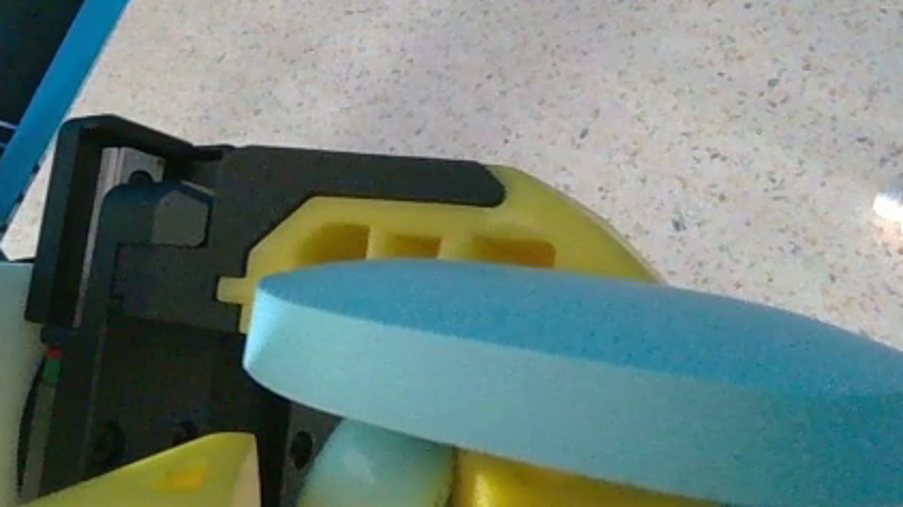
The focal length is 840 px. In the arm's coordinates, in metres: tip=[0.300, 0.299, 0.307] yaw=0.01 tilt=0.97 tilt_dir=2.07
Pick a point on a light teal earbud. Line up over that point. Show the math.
Light teal earbud: at (373, 501)
Spot straight below the gripper: (355, 475)
Gap right in the image ≈ 0.007 m
Gap up in the image ≈ -0.003 m
Image right, in the arm's axes = (cos(yaw), sin(yaw)) = (cos(0.01), sin(0.01)) = (1.000, 0.010)
Image up, in the arm's axes = (-sin(yaw), cos(yaw)) = (-0.010, 1.000)
Move = gap right · image right + gap up · image up = 0.007 · (1.000, 0.010) + (-0.003) · (-0.010, 1.000) = (0.007, -0.003) m
Goal = tip + move = (0.300, 0.299) + (0.007, -0.003) = (0.307, 0.296) m
Distance to move = √(0.007² + (-0.003)²) = 0.008 m
Lined up to begin with (within 0.02 m)? 0.008 < 0.02, so yes
